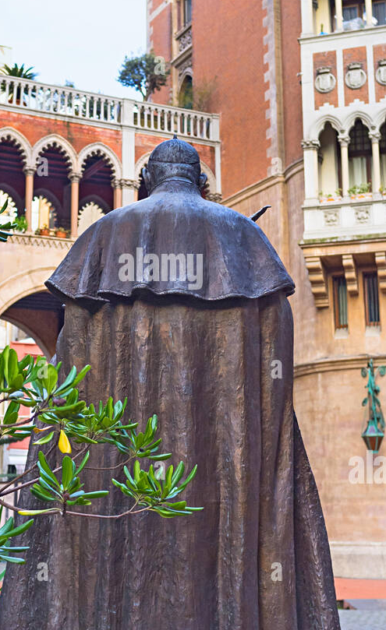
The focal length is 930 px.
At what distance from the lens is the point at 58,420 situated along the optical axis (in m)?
2.62

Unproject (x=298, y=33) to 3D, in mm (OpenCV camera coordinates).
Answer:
(2563, -6864, 22626)

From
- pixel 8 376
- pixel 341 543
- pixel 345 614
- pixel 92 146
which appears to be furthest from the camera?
pixel 92 146

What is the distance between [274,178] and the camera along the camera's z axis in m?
23.0

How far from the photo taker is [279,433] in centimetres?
403

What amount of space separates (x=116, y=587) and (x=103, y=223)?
1596 millimetres

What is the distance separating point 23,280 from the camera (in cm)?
2211

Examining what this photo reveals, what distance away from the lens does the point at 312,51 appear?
20.8 m

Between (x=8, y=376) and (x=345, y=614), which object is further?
(x=345, y=614)

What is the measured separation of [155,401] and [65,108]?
70.4ft

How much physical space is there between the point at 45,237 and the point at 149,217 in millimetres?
19119

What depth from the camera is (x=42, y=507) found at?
4.02 metres

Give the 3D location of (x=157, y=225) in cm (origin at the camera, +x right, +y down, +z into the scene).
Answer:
(-16, -39, 407)

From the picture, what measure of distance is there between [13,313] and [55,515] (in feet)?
79.7

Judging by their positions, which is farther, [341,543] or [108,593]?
[341,543]

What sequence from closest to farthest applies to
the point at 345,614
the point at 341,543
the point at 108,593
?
the point at 108,593
the point at 345,614
the point at 341,543

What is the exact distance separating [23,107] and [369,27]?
875cm

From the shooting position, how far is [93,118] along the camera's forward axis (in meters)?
24.3

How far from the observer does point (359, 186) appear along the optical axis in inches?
799

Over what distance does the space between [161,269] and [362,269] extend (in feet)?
55.5

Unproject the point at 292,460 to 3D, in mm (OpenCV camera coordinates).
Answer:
(433, 633, 4052)

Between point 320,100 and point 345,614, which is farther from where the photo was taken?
point 320,100

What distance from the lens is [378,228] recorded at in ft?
64.9
